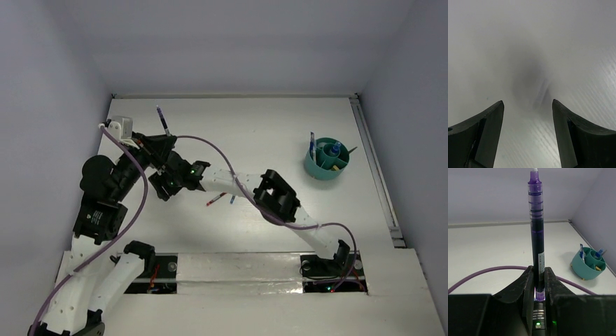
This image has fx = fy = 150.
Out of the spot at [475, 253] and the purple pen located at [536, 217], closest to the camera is the purple pen located at [536, 217].
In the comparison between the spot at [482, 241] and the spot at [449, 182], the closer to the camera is the spot at [449, 182].
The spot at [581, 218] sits 1.01 m from the camera.
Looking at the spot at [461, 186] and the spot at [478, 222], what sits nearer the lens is the spot at [461, 186].
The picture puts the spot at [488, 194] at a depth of 0.64 m.
